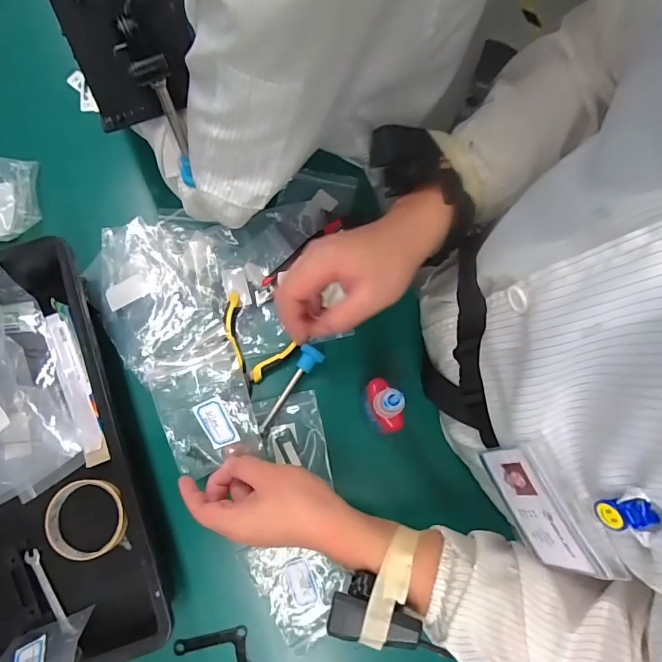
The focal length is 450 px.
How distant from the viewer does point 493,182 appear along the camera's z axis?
1.385 feet

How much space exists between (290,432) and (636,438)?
1.130 feet

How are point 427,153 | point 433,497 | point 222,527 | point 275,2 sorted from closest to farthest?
point 275,2
point 222,527
point 427,153
point 433,497

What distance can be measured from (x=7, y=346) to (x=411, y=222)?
43.0cm

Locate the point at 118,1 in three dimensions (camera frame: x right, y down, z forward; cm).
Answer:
(-18.6, -28.1, 41.0)

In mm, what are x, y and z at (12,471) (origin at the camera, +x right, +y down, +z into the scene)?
(-356, 157, 451)

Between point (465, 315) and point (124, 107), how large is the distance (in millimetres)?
395

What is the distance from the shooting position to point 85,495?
47.8 centimetres

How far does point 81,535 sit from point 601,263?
0.535 metres

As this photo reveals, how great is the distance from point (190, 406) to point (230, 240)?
22.8 centimetres

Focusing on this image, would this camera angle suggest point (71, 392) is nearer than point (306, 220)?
Yes

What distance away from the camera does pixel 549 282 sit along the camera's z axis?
0.284 meters

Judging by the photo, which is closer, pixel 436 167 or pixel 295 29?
pixel 295 29

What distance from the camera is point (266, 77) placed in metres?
0.354

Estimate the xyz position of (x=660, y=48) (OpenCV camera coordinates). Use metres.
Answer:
(0.174, -0.147, 0.278)

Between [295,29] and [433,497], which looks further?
[433,497]

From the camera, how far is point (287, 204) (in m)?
0.580

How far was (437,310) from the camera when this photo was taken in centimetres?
47.4

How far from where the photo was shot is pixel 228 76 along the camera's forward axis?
367 millimetres

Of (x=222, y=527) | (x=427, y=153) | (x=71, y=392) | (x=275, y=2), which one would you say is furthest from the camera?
(x=71, y=392)

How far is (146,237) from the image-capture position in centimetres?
55.8

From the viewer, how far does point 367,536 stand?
1.185ft

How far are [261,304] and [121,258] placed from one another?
0.605ft
